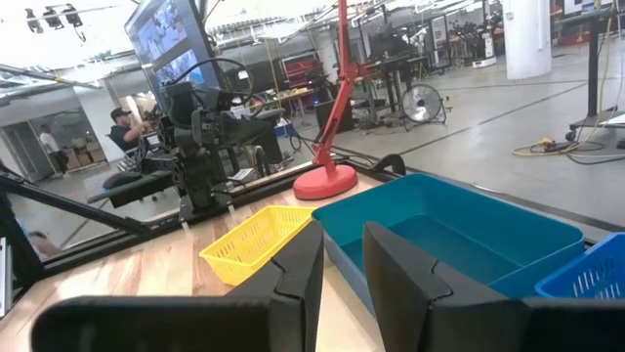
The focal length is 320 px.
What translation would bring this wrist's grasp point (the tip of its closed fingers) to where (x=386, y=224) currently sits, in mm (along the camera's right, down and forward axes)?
(101, 54, 386)

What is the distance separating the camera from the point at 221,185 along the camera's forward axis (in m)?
0.836

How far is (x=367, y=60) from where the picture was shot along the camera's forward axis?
4.560 metres

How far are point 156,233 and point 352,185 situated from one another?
17.71 inches

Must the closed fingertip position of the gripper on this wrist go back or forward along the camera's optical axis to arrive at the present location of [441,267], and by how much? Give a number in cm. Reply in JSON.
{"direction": "back", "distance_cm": 3.7}

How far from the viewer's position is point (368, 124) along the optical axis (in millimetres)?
4863

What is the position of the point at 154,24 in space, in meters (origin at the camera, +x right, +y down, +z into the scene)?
(-0.560, -0.536, 1.109)

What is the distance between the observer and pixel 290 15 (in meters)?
4.489

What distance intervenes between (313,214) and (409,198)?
0.153m

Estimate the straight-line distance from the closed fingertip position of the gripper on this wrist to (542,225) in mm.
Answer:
288

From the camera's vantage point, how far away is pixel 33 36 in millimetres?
3899

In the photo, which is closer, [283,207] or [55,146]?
[283,207]

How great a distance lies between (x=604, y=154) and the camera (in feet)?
8.062

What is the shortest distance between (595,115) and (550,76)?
74.85 inches

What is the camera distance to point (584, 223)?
1805 mm

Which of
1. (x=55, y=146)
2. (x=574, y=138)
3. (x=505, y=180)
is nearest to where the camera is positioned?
(x=505, y=180)

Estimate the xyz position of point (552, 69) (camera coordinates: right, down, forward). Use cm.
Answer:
(348.6, -157.7, 461.4)

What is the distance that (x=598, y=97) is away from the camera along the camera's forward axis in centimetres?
295.0

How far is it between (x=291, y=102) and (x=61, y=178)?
329.0cm

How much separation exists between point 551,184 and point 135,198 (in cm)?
257.8

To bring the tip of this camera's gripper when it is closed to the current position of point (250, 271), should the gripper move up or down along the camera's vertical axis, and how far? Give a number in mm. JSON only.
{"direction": "down", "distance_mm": 100}

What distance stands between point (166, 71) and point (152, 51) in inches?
4.27

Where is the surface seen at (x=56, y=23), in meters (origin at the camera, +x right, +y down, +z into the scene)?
(-3.200, -1.904, 3.910)

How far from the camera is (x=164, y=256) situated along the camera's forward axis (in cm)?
60.6

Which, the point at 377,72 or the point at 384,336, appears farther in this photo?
the point at 377,72

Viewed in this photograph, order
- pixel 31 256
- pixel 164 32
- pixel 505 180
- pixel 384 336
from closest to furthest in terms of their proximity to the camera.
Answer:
pixel 384 336
pixel 31 256
pixel 164 32
pixel 505 180

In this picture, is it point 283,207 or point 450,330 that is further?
point 283,207
